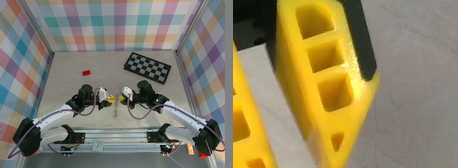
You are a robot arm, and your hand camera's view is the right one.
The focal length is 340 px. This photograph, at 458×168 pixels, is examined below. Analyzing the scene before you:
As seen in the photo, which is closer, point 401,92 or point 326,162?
point 326,162

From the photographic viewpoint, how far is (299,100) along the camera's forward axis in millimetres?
117

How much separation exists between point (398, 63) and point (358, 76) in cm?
31.4

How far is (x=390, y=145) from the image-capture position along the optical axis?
0.340 metres

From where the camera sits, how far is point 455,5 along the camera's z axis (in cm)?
50.8

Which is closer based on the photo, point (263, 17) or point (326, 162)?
point (326, 162)

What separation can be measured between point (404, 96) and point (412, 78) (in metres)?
0.030

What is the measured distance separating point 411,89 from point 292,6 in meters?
0.300

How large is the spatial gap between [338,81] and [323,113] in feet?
0.039

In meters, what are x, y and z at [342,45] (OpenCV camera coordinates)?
(-0.001, -0.012, 0.112)

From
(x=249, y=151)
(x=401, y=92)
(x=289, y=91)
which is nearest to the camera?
(x=249, y=151)

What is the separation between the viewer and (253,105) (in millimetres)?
100

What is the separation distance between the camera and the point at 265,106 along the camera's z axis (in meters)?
0.360

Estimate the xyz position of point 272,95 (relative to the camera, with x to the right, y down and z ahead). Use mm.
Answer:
(-80, 12, 371)

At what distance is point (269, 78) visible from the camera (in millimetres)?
387

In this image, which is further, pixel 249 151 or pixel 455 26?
pixel 455 26

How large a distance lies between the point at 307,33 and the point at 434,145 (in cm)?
26.0

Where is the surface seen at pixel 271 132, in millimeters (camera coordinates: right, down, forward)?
(-74, 49, 337)

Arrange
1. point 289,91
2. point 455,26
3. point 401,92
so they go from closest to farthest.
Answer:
point 289,91
point 401,92
point 455,26

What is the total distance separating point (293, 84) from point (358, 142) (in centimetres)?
23.0

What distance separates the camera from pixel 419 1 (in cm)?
51.0

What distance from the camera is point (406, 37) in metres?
0.455

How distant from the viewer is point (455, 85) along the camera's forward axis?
0.404 m
